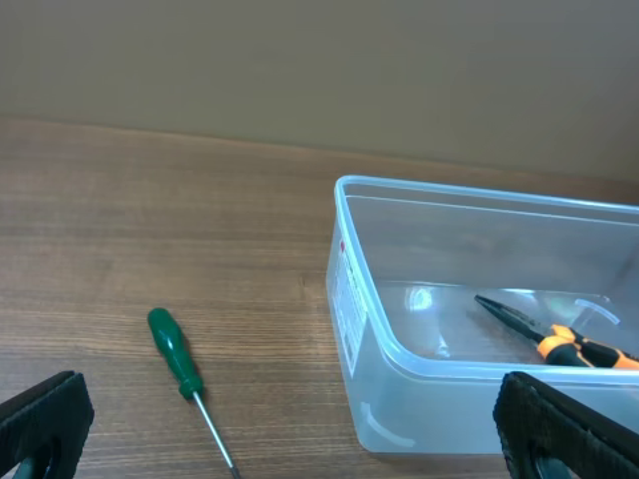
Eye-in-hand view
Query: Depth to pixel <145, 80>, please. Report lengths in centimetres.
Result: 53.3 cm
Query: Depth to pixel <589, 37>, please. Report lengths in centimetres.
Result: 58.7 cm
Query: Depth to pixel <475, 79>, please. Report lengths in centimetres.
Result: 59.9 cm
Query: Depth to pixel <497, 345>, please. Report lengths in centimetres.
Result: 35.5 cm
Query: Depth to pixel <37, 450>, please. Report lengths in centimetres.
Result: 7.6 cm
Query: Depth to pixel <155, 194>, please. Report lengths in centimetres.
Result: 44.1 cm
